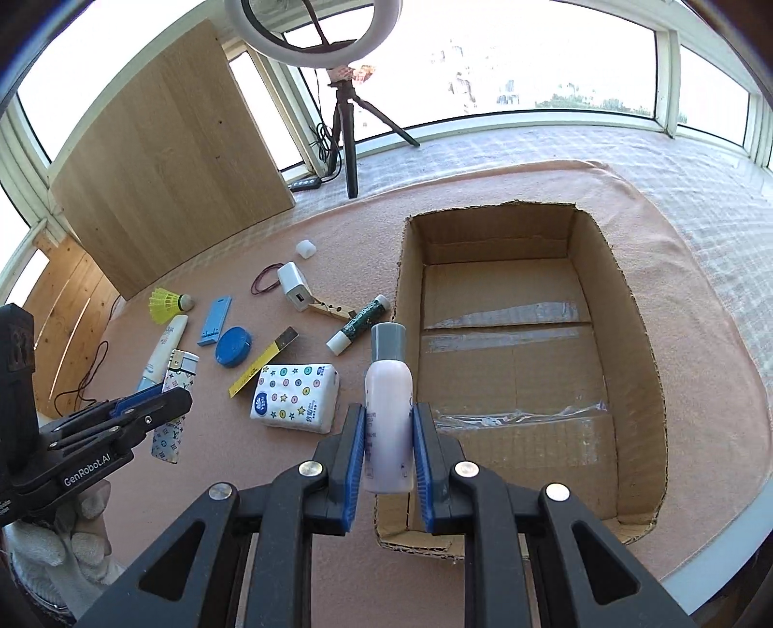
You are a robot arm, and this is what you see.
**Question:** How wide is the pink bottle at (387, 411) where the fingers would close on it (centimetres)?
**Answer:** 1.9 centimetres

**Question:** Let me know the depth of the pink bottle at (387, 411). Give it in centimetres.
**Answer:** 11.2 centimetres

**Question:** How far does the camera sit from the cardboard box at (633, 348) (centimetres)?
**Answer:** 15.2 centimetres

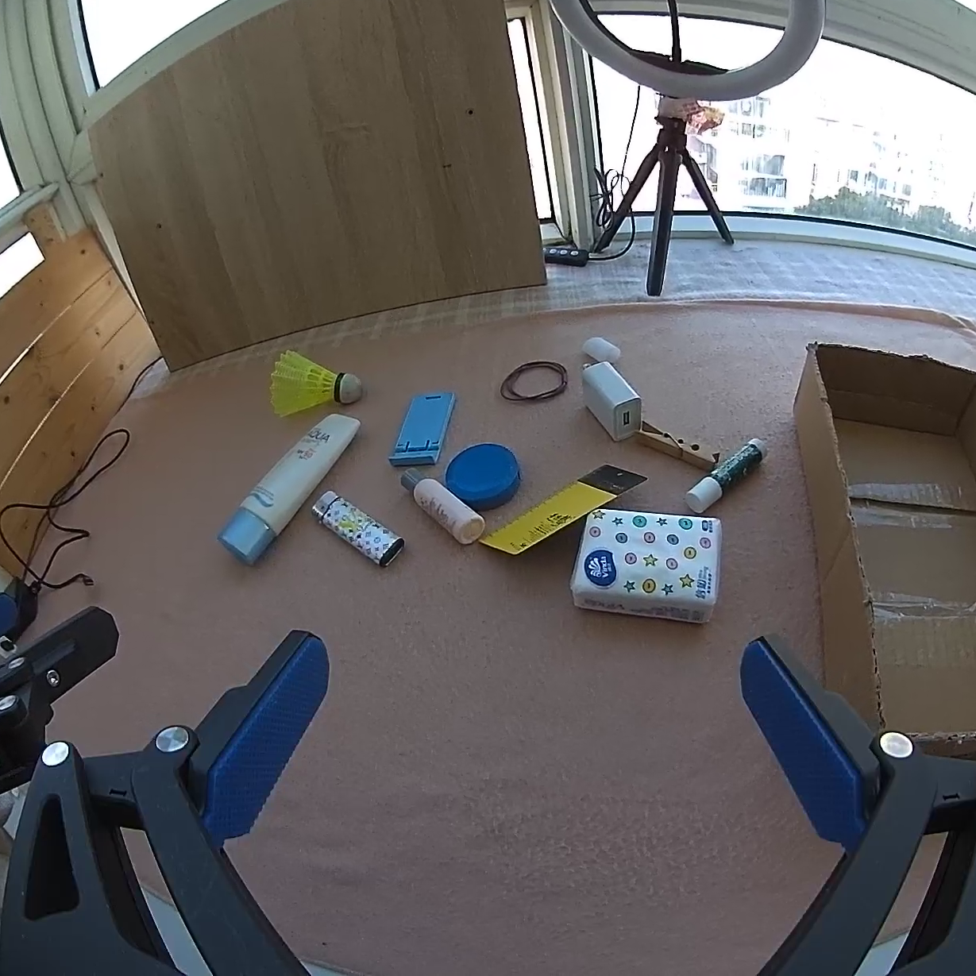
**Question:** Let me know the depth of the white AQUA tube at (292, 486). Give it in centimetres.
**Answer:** 32.9 centimetres

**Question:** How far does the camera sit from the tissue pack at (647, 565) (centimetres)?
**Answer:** 24.5 centimetres

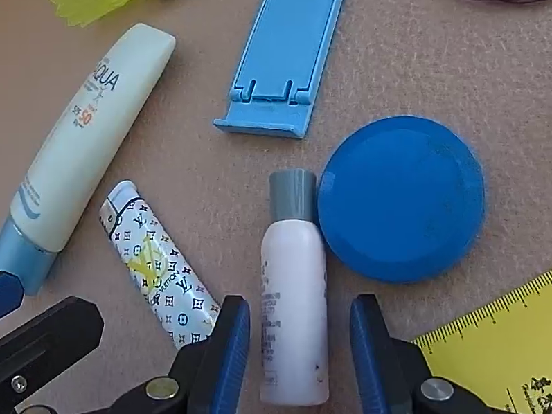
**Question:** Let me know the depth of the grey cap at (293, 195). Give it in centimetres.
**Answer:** 13.1 centimetres

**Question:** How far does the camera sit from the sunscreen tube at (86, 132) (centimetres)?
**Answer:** 17.3 centimetres

